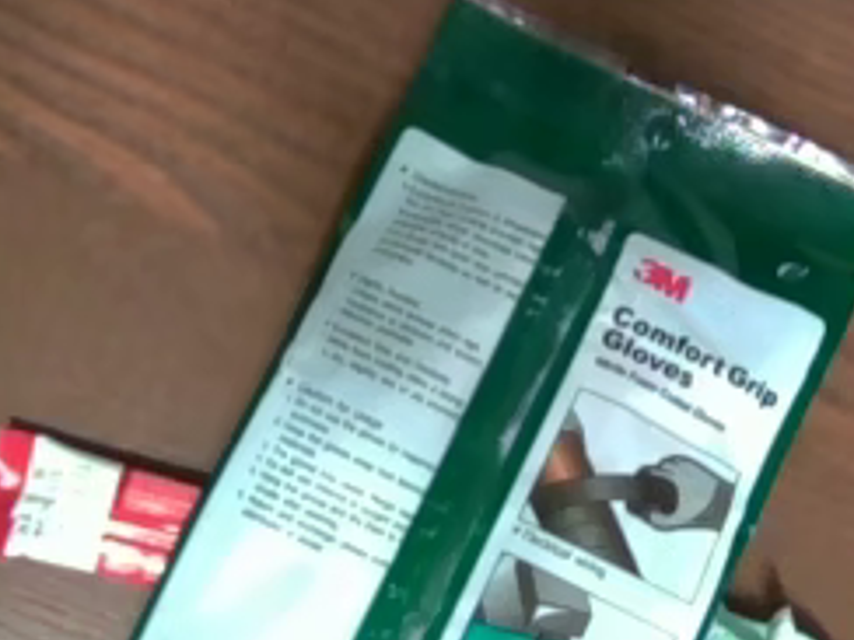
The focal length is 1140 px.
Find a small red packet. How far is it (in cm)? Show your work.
Position in the image: (92, 505)
Endpoints: (68, 569), (104, 449)
Apparent span = sqrt((104 - 68)^2 + (569 - 449)^2) = 125 px
True span: about 3.3 cm
Depth = focal length * true span / apparent span = 1140 * 3.3 / 125 = 30.1 cm
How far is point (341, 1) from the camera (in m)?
0.34
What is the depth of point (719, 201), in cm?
31.4
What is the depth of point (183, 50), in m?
0.33
